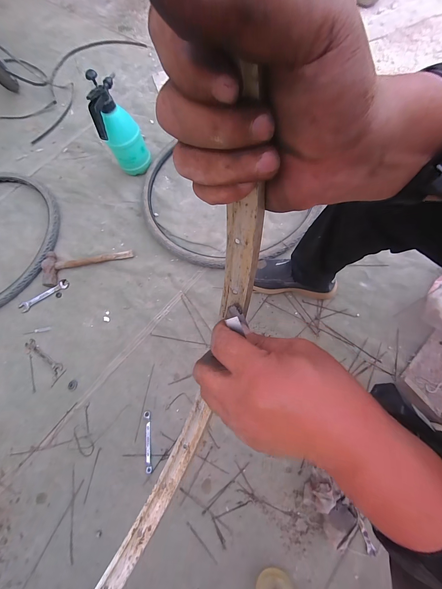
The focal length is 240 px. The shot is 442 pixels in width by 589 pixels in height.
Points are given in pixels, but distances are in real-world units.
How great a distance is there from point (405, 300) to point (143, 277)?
76.9 cm

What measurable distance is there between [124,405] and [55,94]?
1.43 metres

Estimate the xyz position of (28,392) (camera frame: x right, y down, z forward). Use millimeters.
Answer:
(-545, 278, 688)

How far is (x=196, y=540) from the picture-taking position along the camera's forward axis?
54.7 centimetres

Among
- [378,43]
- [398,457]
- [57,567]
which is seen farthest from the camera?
[378,43]

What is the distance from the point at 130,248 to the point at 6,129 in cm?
90.1

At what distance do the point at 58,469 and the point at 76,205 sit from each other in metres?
0.84

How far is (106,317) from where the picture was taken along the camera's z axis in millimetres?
754

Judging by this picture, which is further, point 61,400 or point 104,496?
point 61,400

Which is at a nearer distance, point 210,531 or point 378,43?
point 210,531

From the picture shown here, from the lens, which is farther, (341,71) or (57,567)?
(57,567)

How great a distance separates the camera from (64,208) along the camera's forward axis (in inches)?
35.99

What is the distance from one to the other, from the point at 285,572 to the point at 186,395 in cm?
41.1

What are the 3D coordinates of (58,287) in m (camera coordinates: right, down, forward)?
(-0.533, -0.022, 0.801)

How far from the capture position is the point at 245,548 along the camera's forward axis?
1.717 ft

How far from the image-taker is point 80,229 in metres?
0.88

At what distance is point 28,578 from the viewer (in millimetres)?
531

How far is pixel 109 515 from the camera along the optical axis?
22.11 inches

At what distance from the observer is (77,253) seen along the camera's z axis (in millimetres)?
853

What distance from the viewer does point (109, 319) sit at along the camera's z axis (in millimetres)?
754

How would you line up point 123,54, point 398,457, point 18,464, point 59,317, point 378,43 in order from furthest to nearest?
1. point 123,54
2. point 378,43
3. point 59,317
4. point 18,464
5. point 398,457

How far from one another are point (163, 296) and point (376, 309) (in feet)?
2.02

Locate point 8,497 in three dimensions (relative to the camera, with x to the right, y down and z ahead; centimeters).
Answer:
(-52.3, 50.0, 59.9)
